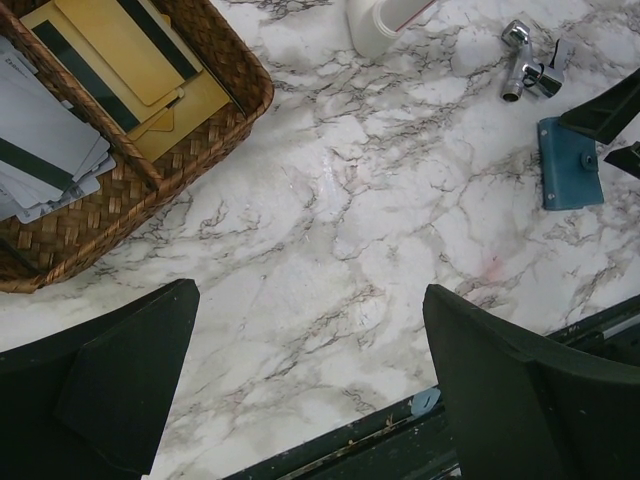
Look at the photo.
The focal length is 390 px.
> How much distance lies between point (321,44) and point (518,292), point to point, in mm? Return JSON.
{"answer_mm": 333}
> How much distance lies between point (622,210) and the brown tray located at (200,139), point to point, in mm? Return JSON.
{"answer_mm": 533}
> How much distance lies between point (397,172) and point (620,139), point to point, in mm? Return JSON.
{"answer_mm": 352}
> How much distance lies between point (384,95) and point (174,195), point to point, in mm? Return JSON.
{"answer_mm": 228}
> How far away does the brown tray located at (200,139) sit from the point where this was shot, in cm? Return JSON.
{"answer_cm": 30.2}
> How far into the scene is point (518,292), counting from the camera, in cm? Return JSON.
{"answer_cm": 43.7}
